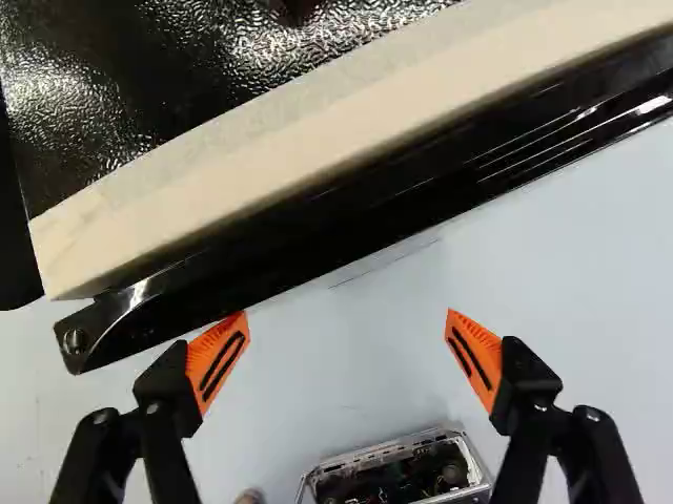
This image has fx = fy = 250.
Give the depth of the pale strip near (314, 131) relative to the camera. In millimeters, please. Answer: ~120 millimetres
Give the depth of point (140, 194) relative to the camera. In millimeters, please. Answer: ~126 millimetres
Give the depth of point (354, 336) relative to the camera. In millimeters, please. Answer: ~904 millimetres
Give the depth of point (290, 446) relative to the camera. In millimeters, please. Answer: ~907 millimetres
